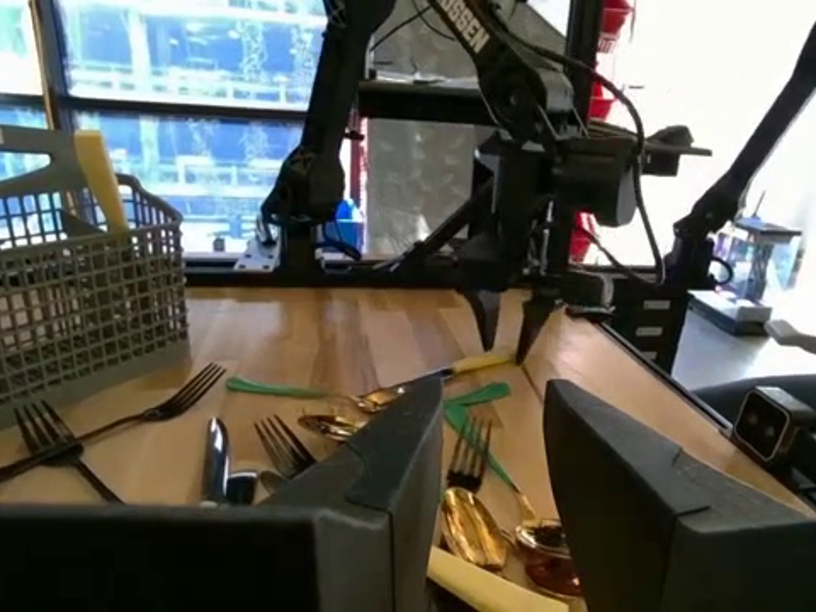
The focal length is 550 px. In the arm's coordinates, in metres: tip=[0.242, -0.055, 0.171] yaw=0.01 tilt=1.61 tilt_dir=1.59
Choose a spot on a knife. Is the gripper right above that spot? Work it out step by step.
Knife: pixel (215, 466)
Going straight down, the gripper lands: below the picture
Error right in the picture ≈ -0.160 m
Error up in the picture ≈ 0.227 m
Picture right, in the arm's axes = (cos(yaw), sin(yaw)) = (cos(0.01), sin(0.01)) = (1.000, 0.010)
Picture up, in the arm's axes = (-sin(yaw), cos(yaw)) = (-0.010, 1.000)
Move = error right · picture right + error up · picture up = -0.160 · (1.000, 0.010) + 0.227 · (-0.010, 1.000) = (-0.162, 0.225) m
Target = tip + move = (0.242, -0.055) + (-0.162, 0.225) = (0.080, 0.170) m
Distance to move = √((-0.162)² + 0.225²) = 0.277 m
Lined up (within 0.02 m)? 0.277 ≥ 0.02, so no
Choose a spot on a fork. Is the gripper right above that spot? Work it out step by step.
Fork: pixel (45, 432)
Going straight down, the gripper lands: below the picture
Error right in the picture ≈ -0.297 m
Error up in the picture ≈ 0.254 m
Picture right, in the arm's axes = (cos(yaw), sin(yaw)) = (cos(0.01), sin(0.01)) = (1.000, 0.010)
Picture up, in the arm's axes = (-sin(yaw), cos(yaw)) = (-0.010, 1.000)
Move = error right · picture right + error up · picture up = -0.297 · (1.000, 0.010) + 0.254 · (-0.010, 1.000) = (-0.300, 0.251) m
Target = tip + move = (0.242, -0.055) + (-0.300, 0.251) = (-0.058, 0.196) m
Distance to move = √((-0.300)² + 0.251²) = 0.391 m
Lined up (within 0.02 m)? 0.391 ≥ 0.02, so no
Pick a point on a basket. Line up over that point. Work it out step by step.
Basket: pixel (41, 308)
Going straight down, the gripper lands: below the picture
Error right in the picture ≈ -0.311 m
Error up in the picture ≈ 0.291 m
Picture right, in the arm's axes = (cos(yaw), sin(yaw)) = (cos(0.01), sin(0.01)) = (1.000, 0.010)
Picture up, in the arm's axes = (-sin(yaw), cos(yaw)) = (-0.010, 1.000)
Move = error right · picture right + error up · picture up = -0.311 · (1.000, 0.010) + 0.291 · (-0.010, 1.000) = (-0.314, 0.288) m
Target = tip + move = (0.242, -0.055) + (-0.314, 0.288) = (-0.072, 0.233) m
Distance to move = √((-0.314)² + 0.288²) = 0.426 m
Already lined up (within 0.02 m)? 0.426 ≥ 0.02, so no
